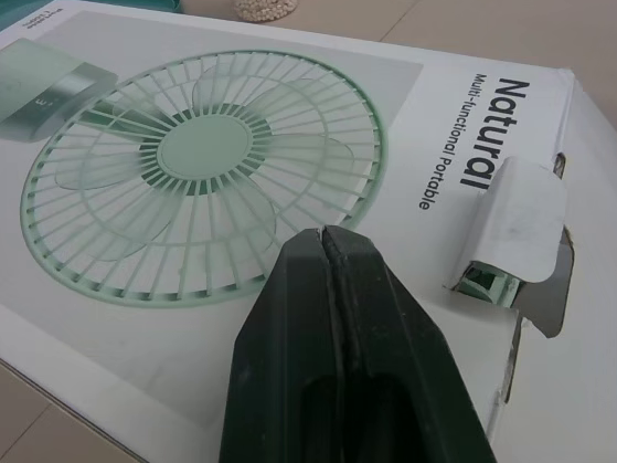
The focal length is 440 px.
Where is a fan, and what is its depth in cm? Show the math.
Position in the image: (169, 193)
Opposite edges: (25, 239), (378, 121)
Apparent span = sqrt((378 - 25)^2 + (239 - 121)^2) = 372 px
Actual span ≈ 10.6 cm
Depth = focal length * actual span / apparent span = 440 * 10.6 / 372 = 12.5 cm
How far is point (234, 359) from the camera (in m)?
0.068
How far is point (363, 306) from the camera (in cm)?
6.9
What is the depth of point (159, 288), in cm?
10.2
